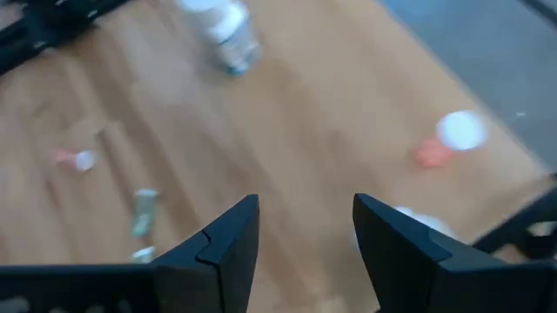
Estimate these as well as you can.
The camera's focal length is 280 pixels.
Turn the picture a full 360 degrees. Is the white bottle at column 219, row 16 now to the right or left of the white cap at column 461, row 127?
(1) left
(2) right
1
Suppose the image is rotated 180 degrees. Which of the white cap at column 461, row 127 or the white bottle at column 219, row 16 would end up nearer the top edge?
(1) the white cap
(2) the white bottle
1
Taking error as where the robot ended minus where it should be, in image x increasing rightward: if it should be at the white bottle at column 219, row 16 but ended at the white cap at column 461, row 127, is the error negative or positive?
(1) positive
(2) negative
1
